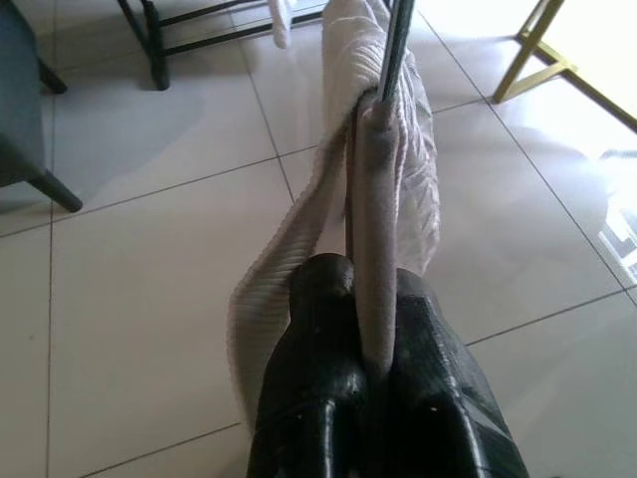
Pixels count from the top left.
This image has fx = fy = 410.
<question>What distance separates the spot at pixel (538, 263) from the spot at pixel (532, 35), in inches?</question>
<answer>I'd say 19.4 in.</answer>
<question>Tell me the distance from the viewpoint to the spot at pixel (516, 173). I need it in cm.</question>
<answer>The depth is 90.6 cm.</answer>
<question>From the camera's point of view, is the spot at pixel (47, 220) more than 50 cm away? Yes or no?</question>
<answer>Yes</answer>
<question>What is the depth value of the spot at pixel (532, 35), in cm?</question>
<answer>The depth is 86.1 cm.</answer>
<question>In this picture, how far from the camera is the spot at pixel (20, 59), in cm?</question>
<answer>Estimated at 84.0 cm.</answer>
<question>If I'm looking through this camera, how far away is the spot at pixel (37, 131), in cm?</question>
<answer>That's 80.6 cm.</answer>
